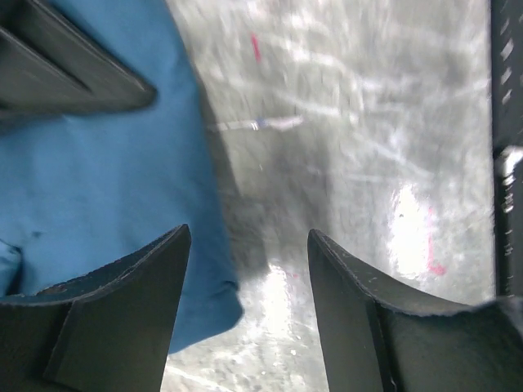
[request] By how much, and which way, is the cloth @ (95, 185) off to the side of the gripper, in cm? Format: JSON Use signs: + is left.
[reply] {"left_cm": 11}
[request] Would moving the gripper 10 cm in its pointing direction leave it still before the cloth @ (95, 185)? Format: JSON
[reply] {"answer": false}
